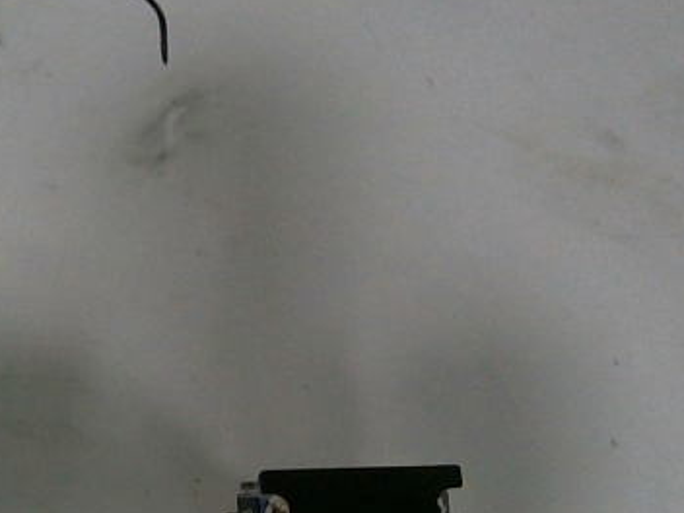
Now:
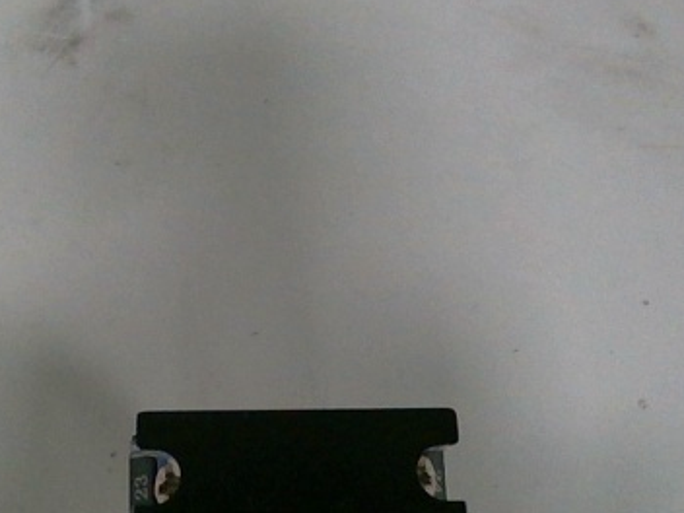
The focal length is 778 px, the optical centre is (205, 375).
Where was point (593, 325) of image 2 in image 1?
[574, 380]
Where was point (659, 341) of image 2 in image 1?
[627, 393]
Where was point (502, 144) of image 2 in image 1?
[500, 236]
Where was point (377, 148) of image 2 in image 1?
[401, 240]
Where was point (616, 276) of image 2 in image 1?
[593, 341]
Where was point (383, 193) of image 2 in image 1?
[406, 276]
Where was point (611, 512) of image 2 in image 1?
out of view
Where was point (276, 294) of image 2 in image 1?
[322, 356]
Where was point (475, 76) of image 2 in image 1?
[478, 181]
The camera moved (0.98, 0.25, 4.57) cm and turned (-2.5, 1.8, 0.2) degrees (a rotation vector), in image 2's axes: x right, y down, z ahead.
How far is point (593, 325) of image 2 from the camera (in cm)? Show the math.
Same point in image 1: (574, 380)
Lens distortion: small
With the camera's turn undone = (574, 380) rotated by (2.5, -1.8, -0.2) degrees = (545, 345)
Parallax in x = 545 - 593 = -48 px
Pixels from centre = 545 - 205 = 340 px
Depth = (focal length · move right - pixels from centre · move ahead) / parallax = (778 · 0.98 - 340 · 4.57) / (-48) = (762.44 - 1553.8) / (-48) = -791.36 / (-48) = 16.5 cm
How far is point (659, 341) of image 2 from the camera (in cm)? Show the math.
Same point in image 1: (627, 393)
Lens distortion: small
With the camera's turn undone = (627, 393) rotated by (2.5, -1.8, -0.2) degrees = (596, 358)
Parallax in x = 596 - 659 = -63 px
Pixels from centre = 596 - 205 = 391 px
Depth = (focal length · move right - pixels from centre · move ahead) / parallax = (778 · 0.98 - 391 · 4.57) / (-63) = (762.44 - 1786.87) / (-63) = -1024.43 / (-63) = 16.3 cm
